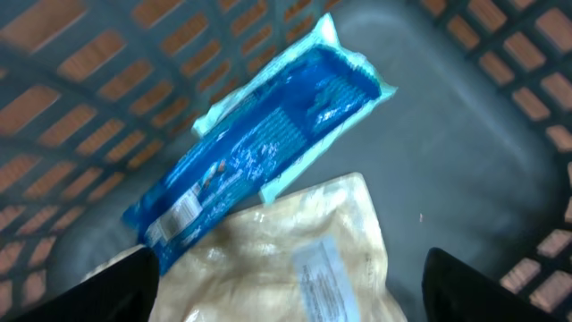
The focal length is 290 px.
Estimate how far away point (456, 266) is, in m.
0.079
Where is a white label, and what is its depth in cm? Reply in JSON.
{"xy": [328, 296], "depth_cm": 18.4}
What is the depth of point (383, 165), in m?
0.231
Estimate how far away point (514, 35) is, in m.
0.187
